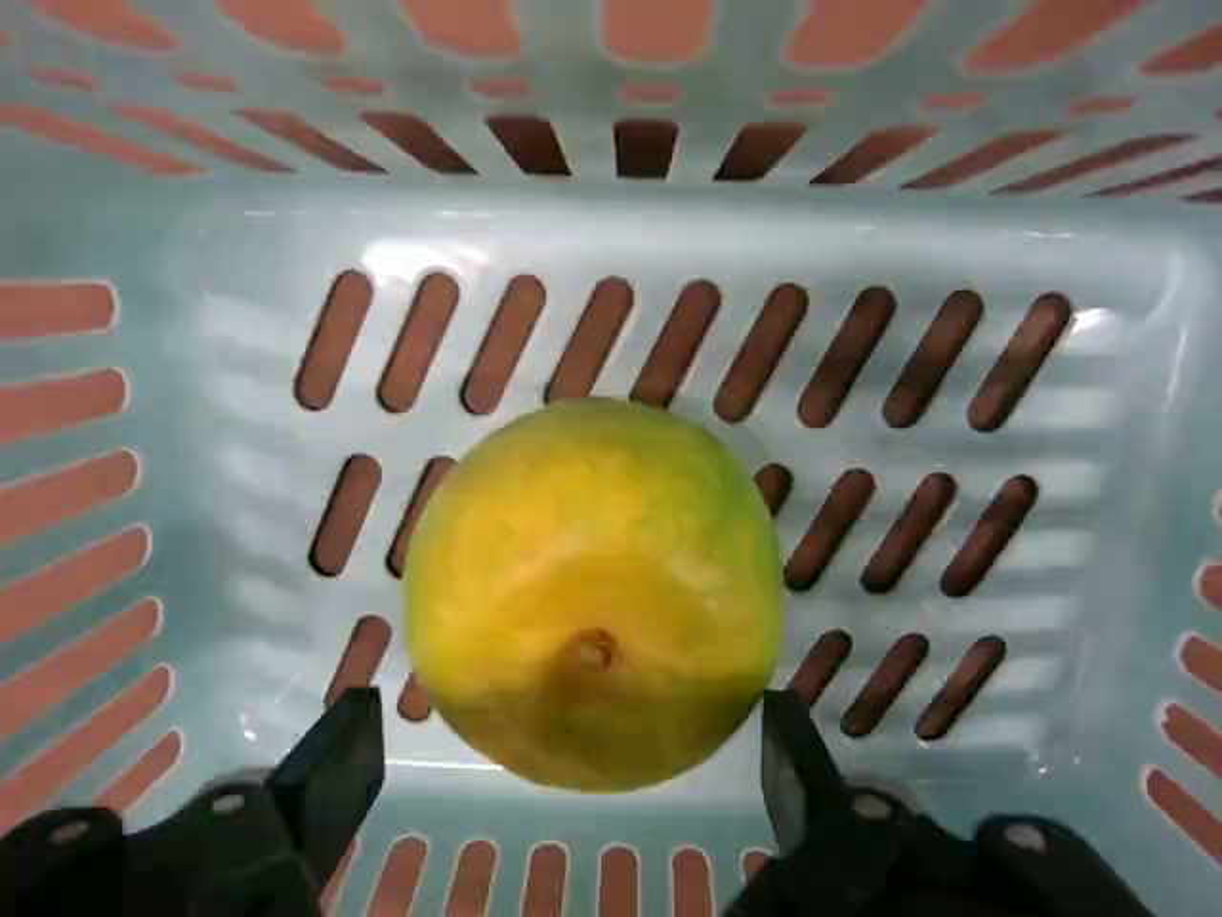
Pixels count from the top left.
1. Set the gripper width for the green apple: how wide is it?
about 74 mm
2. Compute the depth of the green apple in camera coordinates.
about 128 mm
